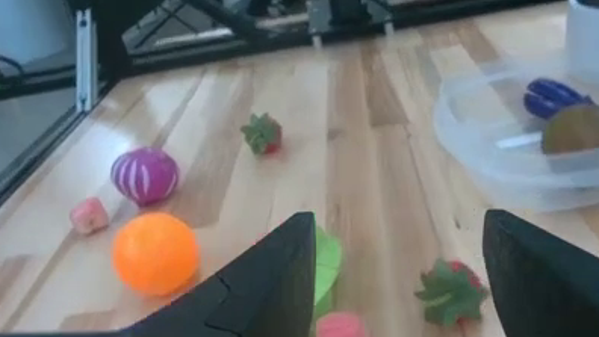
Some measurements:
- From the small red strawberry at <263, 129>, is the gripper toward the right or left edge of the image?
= right
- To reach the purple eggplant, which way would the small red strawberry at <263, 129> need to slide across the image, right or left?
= right
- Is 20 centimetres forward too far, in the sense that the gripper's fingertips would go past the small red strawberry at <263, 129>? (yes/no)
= No.
